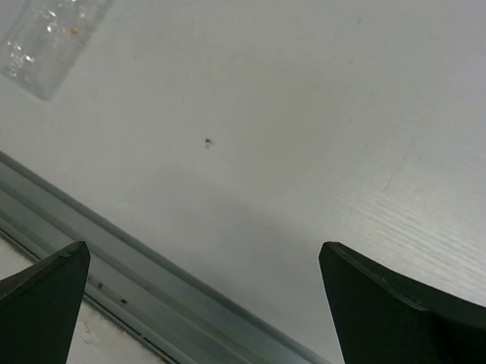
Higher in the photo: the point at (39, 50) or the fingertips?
The point at (39, 50).
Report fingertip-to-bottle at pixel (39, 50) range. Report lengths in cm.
41.4 cm.
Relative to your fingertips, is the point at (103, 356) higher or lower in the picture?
Lower.
